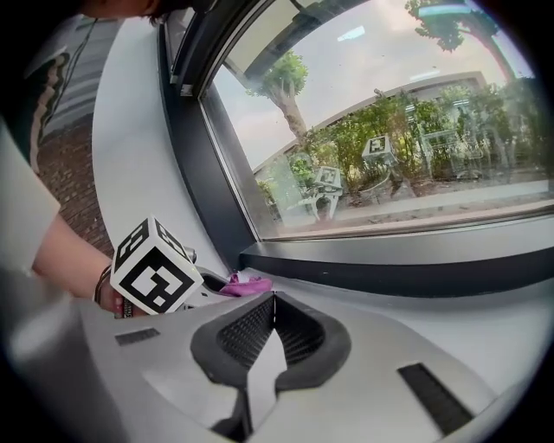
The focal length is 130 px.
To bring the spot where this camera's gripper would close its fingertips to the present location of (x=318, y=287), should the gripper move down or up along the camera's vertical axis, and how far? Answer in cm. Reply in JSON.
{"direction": "down", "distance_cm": 5.3}

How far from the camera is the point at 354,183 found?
0.654 feet

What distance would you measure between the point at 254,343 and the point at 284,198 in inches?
11.38

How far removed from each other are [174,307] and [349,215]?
0.284 meters

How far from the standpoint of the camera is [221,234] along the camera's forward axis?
0.354 metres

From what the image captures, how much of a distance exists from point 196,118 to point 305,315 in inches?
21.41

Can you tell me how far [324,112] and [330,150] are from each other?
7.0cm

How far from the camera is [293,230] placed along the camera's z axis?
13.30 inches

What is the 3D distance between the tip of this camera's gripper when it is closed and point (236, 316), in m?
0.046

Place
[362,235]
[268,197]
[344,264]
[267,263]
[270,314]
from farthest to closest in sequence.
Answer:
[268,197], [267,263], [362,235], [344,264], [270,314]

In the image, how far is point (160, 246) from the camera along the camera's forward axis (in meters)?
0.087

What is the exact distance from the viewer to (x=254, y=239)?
424 mm

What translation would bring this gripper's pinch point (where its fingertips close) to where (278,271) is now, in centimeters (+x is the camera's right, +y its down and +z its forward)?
(0.9, 4.7, 17.3)

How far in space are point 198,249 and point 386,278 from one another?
16.62 inches

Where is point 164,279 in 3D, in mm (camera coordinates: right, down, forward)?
(-99, 47, 89)

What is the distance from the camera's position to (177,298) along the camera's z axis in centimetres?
9.6

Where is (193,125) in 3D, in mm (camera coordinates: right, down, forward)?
(-261, -313, 310)

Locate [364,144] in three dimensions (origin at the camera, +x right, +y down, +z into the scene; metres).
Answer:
(0.136, -0.127, 0.162)

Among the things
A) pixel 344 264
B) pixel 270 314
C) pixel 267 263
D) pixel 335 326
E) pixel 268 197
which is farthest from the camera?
pixel 268 197

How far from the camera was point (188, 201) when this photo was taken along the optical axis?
0.335m

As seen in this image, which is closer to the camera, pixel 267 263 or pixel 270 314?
pixel 270 314

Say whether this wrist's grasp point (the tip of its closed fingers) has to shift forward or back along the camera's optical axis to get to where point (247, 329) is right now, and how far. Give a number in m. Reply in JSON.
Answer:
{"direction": "back", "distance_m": 0.038}

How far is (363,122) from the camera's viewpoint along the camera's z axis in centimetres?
14.9

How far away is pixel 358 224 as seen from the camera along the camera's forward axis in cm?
21.8

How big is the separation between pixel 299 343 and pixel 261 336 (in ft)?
0.099

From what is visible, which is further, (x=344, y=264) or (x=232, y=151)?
(x=232, y=151)

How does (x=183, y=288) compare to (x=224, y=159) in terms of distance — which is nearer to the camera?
(x=183, y=288)
